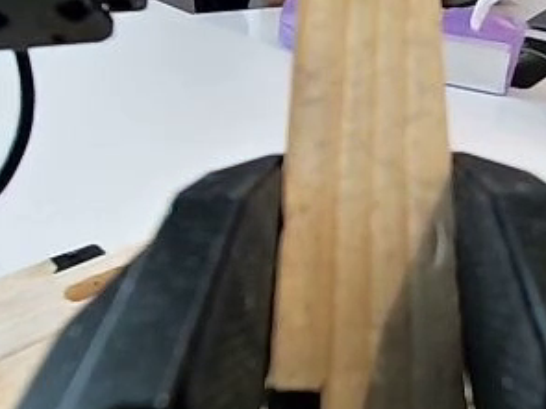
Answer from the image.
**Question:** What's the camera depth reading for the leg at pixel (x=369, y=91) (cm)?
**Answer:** 9.7 centimetres

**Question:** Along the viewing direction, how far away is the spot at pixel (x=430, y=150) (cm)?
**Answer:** 9.0 centimetres

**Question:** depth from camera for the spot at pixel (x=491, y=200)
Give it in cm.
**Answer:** 7.0 centimetres

